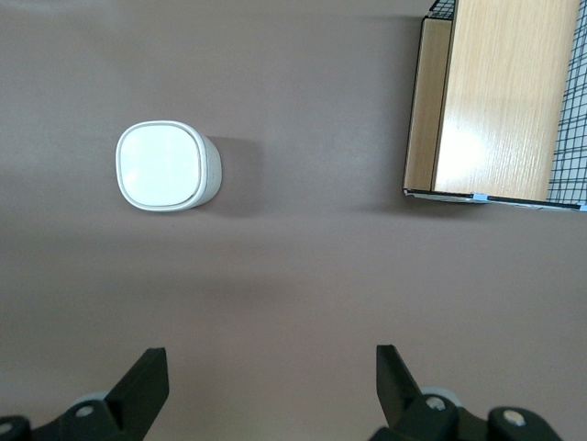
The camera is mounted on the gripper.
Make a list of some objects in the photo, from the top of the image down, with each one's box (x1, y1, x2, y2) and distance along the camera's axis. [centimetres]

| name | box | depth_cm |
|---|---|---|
| wooden shelf box | [404, 0, 587, 210] | 46.7 |
| white plastic container | [116, 120, 222, 212] | 50.7 |

